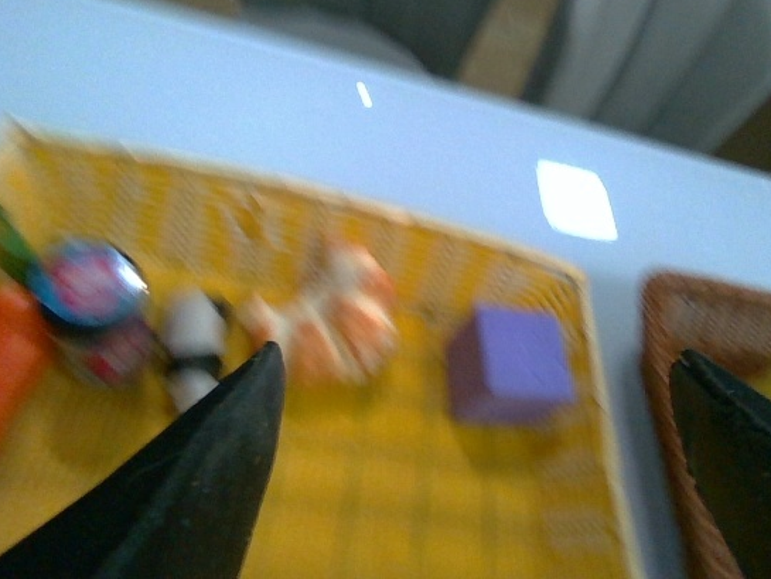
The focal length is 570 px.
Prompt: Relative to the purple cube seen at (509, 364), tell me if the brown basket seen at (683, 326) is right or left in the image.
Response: Right.

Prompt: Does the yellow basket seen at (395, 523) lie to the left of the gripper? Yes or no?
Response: Yes.

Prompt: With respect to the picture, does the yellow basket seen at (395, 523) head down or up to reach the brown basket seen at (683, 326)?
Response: Up.

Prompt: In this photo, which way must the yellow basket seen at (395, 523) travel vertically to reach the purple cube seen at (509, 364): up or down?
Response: Up.

